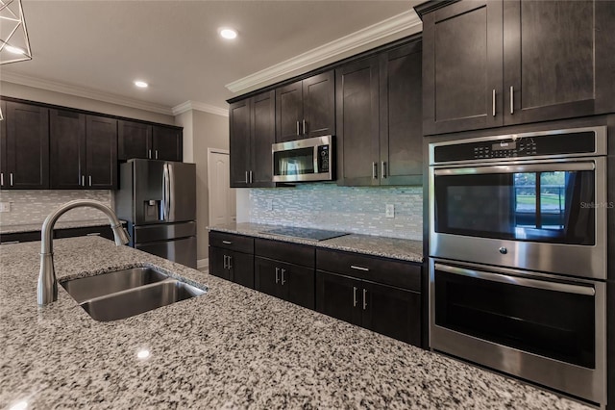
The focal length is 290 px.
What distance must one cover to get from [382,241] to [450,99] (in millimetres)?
1164

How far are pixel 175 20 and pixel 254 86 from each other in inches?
54.6

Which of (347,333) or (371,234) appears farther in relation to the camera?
(371,234)

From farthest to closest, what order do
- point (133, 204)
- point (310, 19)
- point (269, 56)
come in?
point (133, 204) > point (269, 56) > point (310, 19)

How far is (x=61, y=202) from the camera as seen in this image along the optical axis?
3.99m

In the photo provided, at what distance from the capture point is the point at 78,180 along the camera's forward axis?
3.77 metres

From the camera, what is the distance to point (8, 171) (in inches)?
130

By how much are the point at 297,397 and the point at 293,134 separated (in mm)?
2576

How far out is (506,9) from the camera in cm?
151

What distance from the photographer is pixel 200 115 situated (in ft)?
15.8

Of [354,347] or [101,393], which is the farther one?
[354,347]

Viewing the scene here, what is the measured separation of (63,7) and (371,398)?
324 cm

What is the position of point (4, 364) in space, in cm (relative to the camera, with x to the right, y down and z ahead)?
(-68, 36, 65)

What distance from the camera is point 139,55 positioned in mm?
3039

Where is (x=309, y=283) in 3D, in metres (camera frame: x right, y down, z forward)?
(0.02, 0.65, 2.41)

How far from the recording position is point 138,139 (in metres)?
4.31

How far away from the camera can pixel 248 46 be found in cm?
286

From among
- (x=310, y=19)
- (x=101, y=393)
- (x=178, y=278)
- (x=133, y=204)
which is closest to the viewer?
(x=101, y=393)

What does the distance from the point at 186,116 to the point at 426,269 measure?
4.44 metres

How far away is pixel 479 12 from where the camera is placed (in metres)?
1.59

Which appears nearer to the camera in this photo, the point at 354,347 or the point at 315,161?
the point at 354,347

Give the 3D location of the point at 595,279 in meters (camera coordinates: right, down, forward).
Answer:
(1.31, 0.34, 1.32)

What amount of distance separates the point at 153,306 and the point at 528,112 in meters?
2.06
